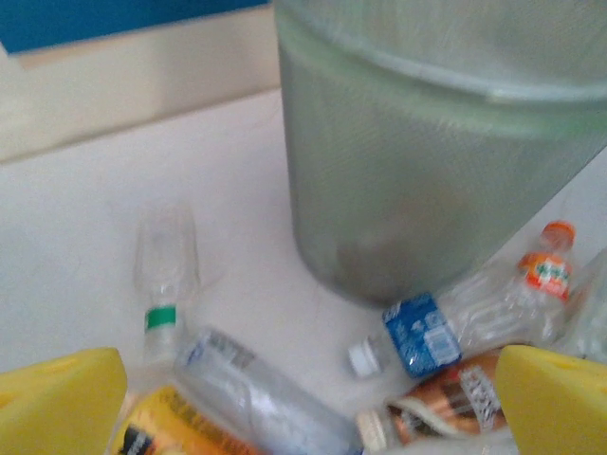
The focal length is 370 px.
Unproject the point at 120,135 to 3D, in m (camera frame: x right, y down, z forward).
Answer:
(-0.259, -0.130, 0.524)

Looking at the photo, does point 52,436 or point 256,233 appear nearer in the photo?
point 52,436

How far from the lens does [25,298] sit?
1.244 ft

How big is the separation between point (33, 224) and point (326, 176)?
373 mm

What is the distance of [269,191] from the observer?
47.4cm

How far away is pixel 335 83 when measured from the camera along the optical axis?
0.19 meters

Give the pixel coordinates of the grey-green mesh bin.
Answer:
[427, 170]

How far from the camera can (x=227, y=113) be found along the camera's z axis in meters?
0.56

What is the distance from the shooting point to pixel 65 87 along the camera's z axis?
457 millimetres

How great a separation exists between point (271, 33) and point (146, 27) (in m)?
0.17

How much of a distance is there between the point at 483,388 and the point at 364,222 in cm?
16.4

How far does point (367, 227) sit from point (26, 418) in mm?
240

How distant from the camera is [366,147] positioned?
215 mm

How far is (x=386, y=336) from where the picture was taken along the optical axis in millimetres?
347

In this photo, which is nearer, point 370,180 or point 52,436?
point 52,436

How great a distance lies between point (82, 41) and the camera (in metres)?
0.43

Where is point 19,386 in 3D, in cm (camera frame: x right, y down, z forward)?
(-5.5, 3.1, 7.2)

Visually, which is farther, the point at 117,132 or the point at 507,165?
the point at 117,132
